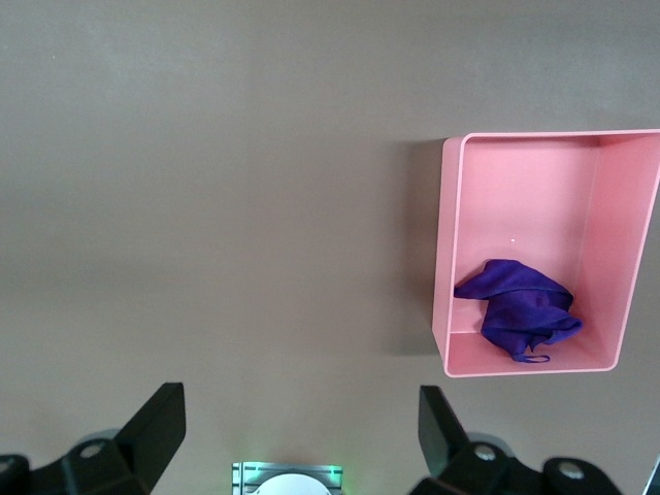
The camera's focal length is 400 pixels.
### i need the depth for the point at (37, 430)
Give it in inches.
Approximately 26.4 in.

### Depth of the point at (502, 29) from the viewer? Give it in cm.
Approximately 50.6 cm.

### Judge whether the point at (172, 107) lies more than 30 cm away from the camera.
Yes.

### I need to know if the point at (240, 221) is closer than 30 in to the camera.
Yes.

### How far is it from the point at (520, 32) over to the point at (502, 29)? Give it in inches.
Approximately 0.9 in.

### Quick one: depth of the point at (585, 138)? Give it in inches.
Approximately 21.6 in.

